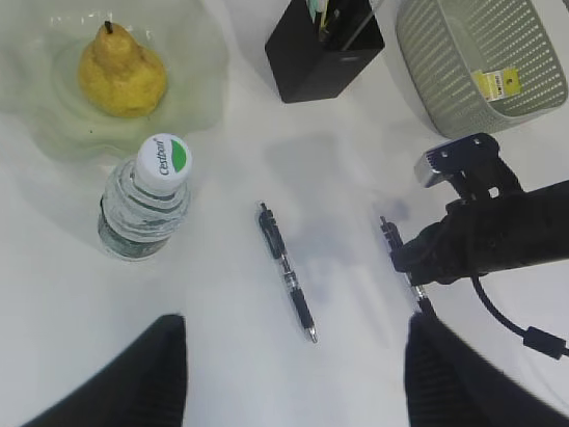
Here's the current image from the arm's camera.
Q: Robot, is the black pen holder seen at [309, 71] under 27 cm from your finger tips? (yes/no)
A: No
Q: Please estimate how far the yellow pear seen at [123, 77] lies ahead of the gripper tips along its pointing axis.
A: Approx. 34.9 cm.
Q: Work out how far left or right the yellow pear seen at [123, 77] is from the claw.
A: Looks like 14.6 cm left.
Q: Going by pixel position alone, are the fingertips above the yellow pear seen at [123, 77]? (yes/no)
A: No.
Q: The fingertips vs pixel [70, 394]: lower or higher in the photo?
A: The fingertips are higher in the photo.
